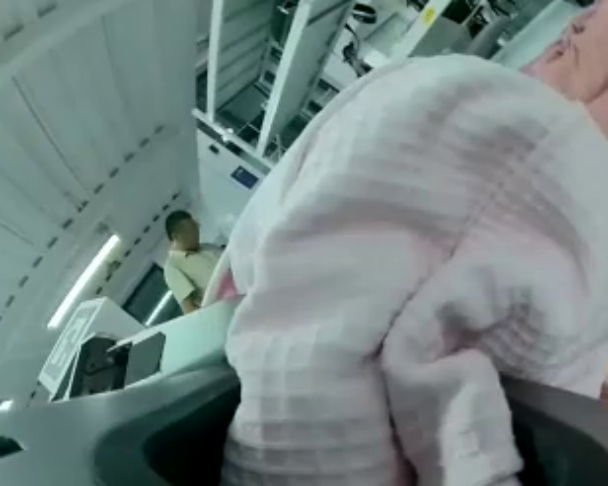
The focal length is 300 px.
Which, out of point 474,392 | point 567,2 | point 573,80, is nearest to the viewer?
point 474,392

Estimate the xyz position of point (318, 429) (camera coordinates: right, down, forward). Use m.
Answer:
(0.002, 0.043, 0.063)

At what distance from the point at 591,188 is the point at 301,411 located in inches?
3.99

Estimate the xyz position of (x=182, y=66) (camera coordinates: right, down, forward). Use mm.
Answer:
(-1163, -1598, 2457)

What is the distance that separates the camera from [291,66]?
125.2 centimetres

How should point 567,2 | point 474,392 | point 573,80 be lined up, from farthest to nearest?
point 567,2, point 573,80, point 474,392

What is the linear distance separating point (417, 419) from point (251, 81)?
2369 millimetres

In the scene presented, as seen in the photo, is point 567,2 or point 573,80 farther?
point 567,2

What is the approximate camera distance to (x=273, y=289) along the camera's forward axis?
63 mm

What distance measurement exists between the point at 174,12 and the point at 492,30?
228.6cm

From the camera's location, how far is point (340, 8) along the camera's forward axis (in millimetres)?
1278

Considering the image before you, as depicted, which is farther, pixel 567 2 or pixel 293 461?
pixel 567 2

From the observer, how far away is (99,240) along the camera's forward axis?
3.257 m

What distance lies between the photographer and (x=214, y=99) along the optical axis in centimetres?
172.2

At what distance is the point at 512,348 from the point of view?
6.8 cm

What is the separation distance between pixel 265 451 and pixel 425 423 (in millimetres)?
39

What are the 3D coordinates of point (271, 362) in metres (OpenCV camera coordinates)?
(-0.008, 0.028, 0.069)

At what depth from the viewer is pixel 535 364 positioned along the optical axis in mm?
65

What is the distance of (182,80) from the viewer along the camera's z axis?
8.604ft

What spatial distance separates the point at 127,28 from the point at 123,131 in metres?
1.029

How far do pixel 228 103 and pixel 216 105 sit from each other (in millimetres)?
165

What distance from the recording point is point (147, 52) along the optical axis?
2.120 m
